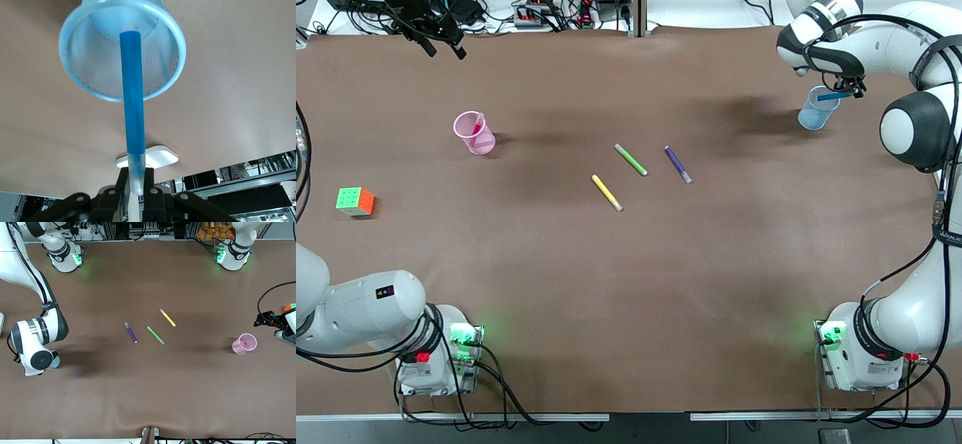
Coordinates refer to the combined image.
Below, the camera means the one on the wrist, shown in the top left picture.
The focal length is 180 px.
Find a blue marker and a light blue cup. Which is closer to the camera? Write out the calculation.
Blue marker: pixel (133, 101), depth ≈ 12.2 cm
Light blue cup: pixel (88, 60), depth ≈ 15.9 cm
Comparison: 12.2 < 15.9
Closer: blue marker
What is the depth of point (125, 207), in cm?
12.9
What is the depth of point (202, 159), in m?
0.587
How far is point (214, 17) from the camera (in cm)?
20.6
